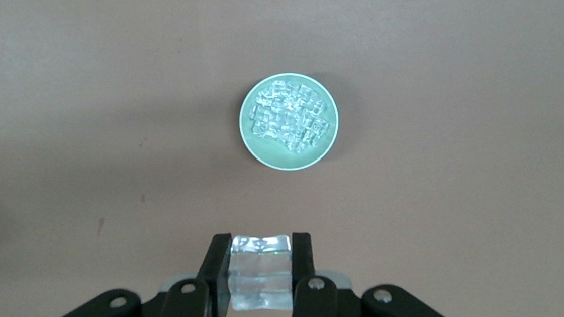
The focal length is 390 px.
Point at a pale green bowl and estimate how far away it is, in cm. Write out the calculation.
Pixel: (267, 150)
Edges: (239, 121), (338, 121)
Size in the image = 338 - 239 = 99 px
True size ≈ 13.6 cm
Distance = focal length * true size / size in the image = 390 * 13.6 / 99 = 53.6 cm
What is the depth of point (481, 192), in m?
0.604
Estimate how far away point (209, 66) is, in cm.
57.4
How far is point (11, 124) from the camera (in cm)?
58.7
